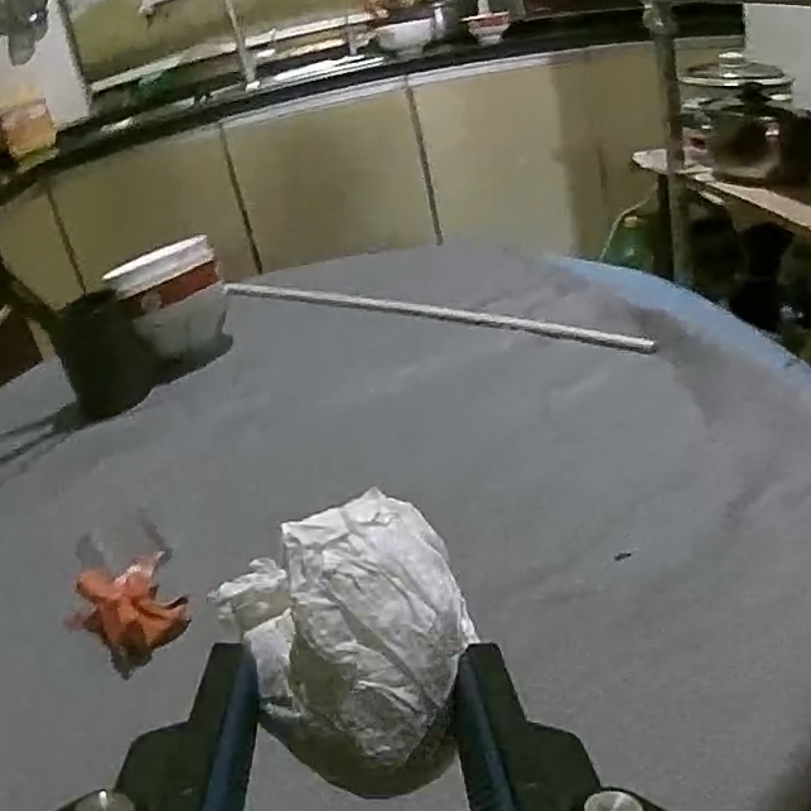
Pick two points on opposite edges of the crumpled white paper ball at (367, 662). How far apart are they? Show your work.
Real span ≈ 4.6 cm
Edges: (303, 519), (422, 785)
Apparent span = sqrt((422 - 303)^2 + (785 - 519)^2) = 291 px
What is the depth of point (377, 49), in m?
1.826
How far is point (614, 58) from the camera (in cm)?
153.4
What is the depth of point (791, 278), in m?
1.070
